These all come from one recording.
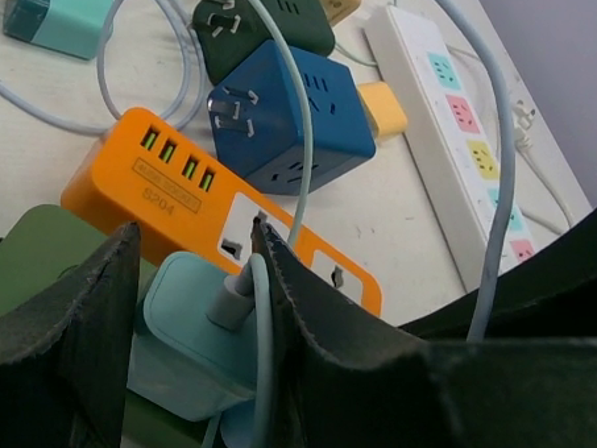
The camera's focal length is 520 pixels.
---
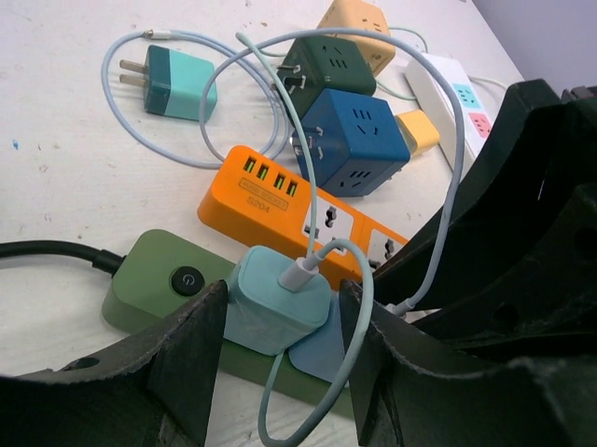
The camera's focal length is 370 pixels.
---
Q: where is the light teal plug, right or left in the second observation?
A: Left
